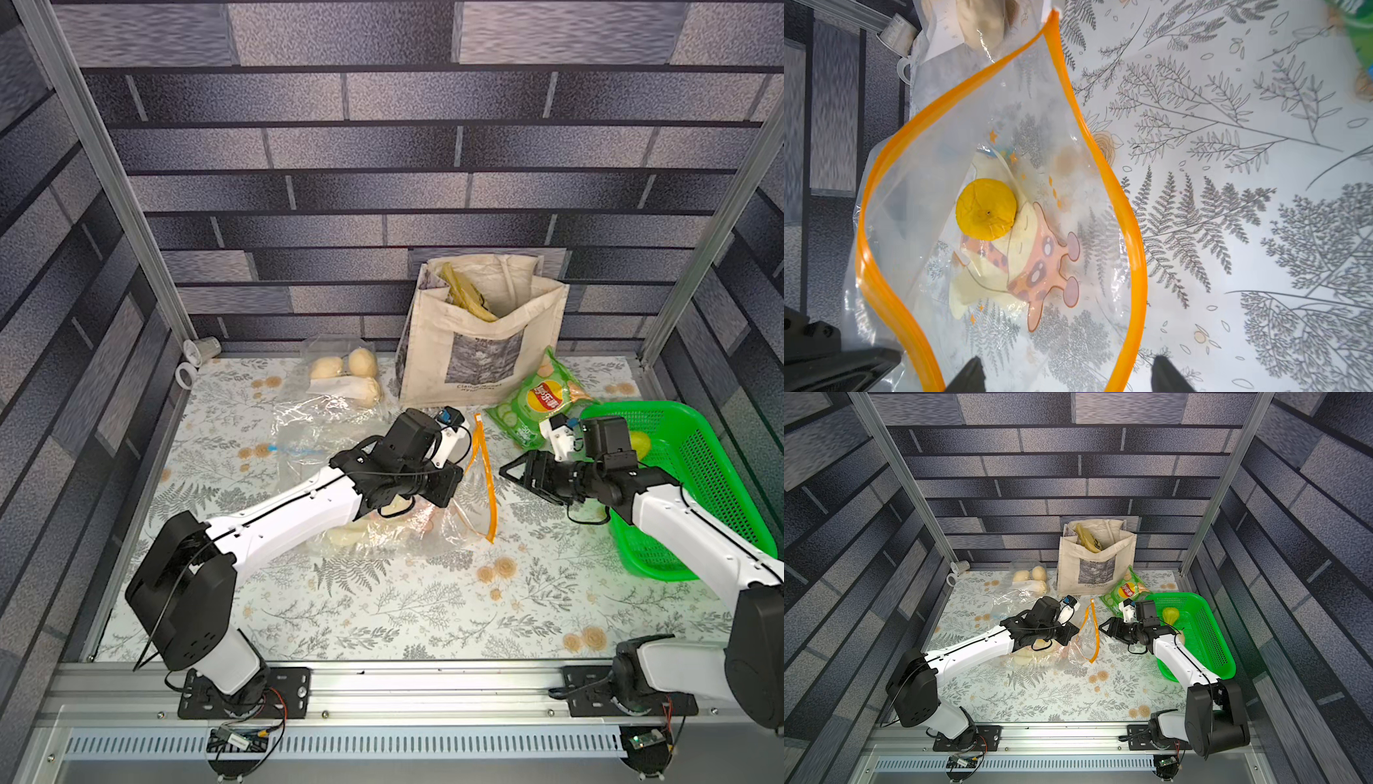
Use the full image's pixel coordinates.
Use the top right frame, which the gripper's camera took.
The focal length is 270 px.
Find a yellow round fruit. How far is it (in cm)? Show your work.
Location: (984, 208)
Endpoints: (981, 240), (992, 179)
Span in pixels = √((992 − 981)² + (240 − 179)²) = 62 px
Physical span ≈ 6.8 cm
Distance = focal length × physical span / span in pixels = 270 × 6.8 / 62 = 29.6 cm
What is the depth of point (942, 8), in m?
0.34
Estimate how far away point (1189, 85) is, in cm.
19.2
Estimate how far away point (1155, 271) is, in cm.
20.8
